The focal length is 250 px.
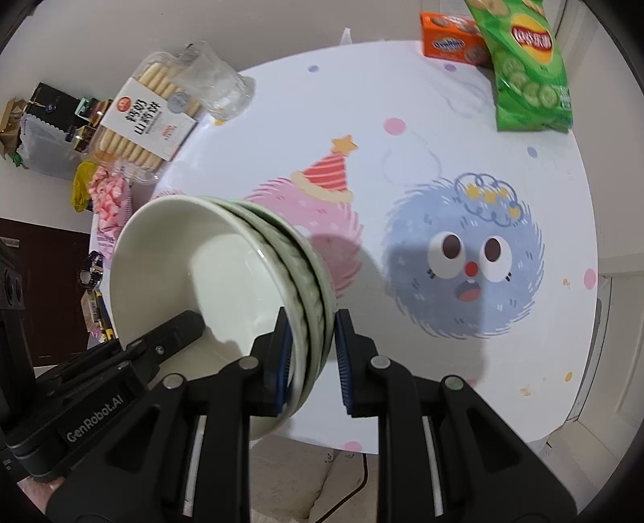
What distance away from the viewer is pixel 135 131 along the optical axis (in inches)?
10.84

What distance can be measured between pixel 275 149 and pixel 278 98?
88mm

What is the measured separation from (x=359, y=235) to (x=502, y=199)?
6.28 inches

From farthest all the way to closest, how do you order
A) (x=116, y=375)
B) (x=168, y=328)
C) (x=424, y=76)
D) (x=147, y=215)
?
(x=424, y=76) → (x=168, y=328) → (x=147, y=215) → (x=116, y=375)

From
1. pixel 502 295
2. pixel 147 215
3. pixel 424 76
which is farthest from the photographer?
pixel 424 76

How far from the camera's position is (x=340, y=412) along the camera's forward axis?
0.744ft

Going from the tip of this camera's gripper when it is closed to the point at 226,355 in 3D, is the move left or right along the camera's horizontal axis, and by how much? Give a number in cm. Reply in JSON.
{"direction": "left", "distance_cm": 5.6}

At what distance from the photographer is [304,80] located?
0.930 feet

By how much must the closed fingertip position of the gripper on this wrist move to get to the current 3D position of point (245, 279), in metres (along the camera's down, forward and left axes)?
(-0.021, 0.010, 0.039)

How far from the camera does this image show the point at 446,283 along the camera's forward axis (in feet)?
0.682

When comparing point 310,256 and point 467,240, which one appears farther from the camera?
point 467,240

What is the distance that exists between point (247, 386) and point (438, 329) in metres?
0.199

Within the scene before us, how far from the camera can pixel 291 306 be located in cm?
8.3

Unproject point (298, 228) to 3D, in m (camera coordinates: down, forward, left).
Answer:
(-0.026, 0.262, 0.014)

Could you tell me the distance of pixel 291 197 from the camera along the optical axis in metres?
0.269

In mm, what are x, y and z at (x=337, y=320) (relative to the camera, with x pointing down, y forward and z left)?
(30, 107, -12)

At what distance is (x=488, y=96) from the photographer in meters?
0.198

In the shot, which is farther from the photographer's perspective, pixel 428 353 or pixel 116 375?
pixel 428 353

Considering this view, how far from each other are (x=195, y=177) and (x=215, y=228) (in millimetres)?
249

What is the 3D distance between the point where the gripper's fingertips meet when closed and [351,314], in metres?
0.115

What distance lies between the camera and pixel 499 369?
0.580ft

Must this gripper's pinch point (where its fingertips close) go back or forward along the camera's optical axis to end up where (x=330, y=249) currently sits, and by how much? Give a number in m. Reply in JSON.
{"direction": "forward", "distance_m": 0.120}

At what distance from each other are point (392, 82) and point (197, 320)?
32.4 centimetres

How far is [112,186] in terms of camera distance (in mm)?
294

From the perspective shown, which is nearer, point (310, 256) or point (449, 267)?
point (310, 256)

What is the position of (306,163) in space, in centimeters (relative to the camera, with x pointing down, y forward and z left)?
(-10.2, 26.8, 0.6)

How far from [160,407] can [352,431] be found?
0.802 feet
